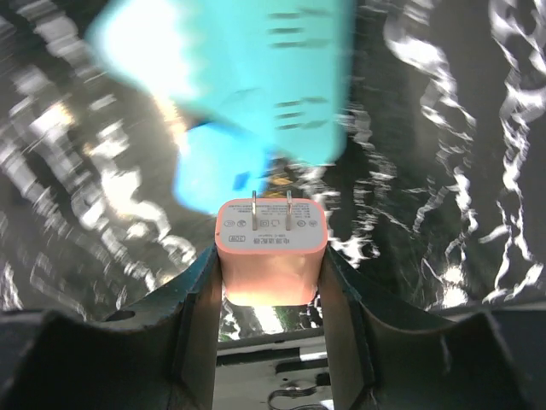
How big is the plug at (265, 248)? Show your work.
Real span: about 3.9 cm
Endpoints: (217, 248), (325, 248)
Span in the image = 325 - 217 = 108 px
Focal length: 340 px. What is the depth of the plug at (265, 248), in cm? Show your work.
Distance = focal length * real span / span in the image = 340 * 3.9 / 108 = 12.3 cm
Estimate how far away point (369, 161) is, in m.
0.23
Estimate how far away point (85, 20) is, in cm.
19.2
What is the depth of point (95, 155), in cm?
24.0
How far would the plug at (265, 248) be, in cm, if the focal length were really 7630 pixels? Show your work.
Distance = focal length * real span / span in the image = 7630 * 3.9 / 108 = 275.5 cm
